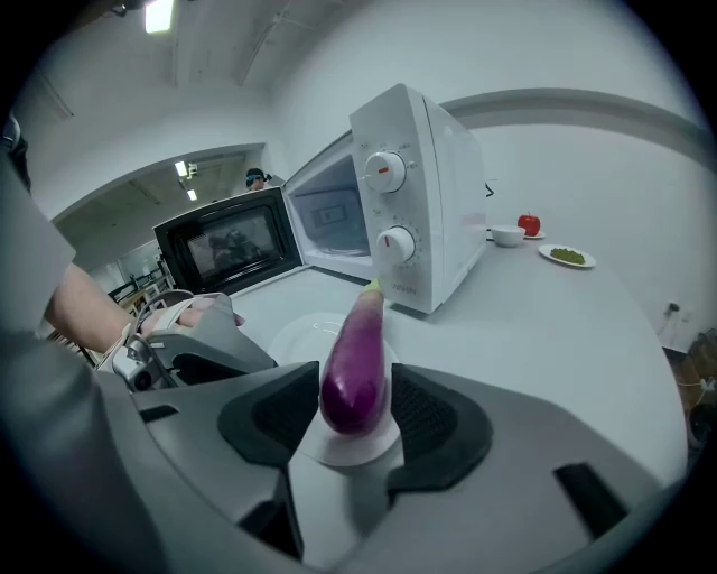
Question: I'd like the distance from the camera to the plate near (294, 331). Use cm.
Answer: 24.0

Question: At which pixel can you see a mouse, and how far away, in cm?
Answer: no mouse in this image

